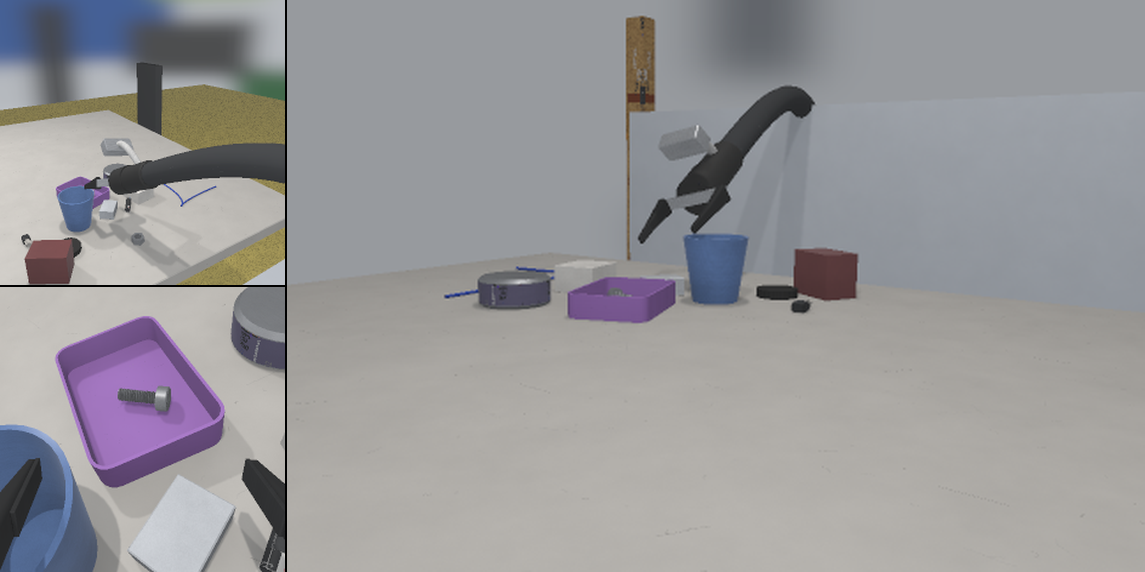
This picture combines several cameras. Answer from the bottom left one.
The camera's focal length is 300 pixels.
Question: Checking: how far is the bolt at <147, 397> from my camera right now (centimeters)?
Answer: 23cm.

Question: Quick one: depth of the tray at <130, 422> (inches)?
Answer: 9in.

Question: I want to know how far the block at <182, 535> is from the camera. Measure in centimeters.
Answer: 16cm.

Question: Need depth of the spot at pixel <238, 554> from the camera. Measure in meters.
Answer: 0.17m.

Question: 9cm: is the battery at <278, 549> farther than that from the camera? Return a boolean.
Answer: True

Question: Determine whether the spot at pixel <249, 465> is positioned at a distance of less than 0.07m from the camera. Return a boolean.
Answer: False

